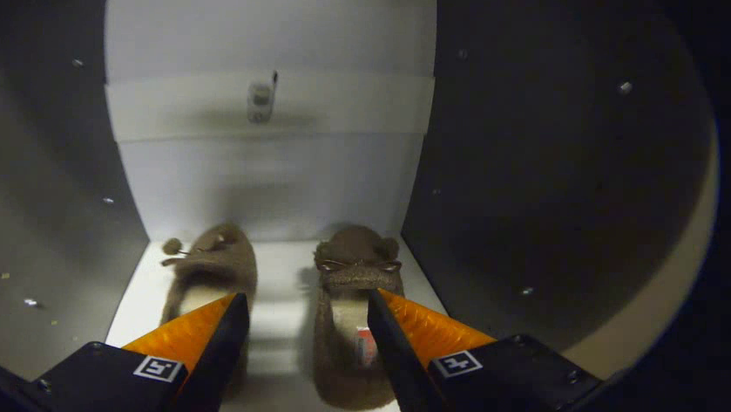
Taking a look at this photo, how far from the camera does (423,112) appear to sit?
11.37 inches

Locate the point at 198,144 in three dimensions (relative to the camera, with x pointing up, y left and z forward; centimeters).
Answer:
(6.8, 16.3, 24.0)

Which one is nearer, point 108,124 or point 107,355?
point 107,355

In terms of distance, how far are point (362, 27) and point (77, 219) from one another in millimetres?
326

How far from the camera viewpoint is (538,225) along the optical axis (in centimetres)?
17.0

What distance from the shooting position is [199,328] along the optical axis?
3.86 inches

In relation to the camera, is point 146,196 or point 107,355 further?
point 146,196

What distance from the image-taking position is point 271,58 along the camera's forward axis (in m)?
0.212

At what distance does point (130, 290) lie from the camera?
21.3 centimetres

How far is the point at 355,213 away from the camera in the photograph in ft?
1.157

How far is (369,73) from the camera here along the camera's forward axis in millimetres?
247

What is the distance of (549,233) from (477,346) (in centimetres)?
10.9

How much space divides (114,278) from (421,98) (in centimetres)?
38.9

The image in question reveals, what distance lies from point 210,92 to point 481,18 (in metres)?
0.255

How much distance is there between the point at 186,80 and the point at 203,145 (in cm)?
7.7

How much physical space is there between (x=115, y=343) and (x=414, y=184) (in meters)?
0.383

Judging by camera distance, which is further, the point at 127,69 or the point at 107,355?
the point at 127,69

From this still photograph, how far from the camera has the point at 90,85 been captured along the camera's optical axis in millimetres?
139

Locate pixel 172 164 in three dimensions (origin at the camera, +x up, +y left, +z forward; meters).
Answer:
(0.046, 0.198, 0.245)

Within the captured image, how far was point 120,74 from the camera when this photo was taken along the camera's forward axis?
16.7 cm

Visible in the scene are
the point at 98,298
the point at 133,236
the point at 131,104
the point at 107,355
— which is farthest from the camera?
the point at 133,236

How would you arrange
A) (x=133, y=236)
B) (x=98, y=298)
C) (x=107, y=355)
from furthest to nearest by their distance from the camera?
(x=133, y=236), (x=98, y=298), (x=107, y=355)

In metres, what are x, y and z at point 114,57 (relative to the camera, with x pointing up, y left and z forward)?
(0.158, 0.229, 0.153)
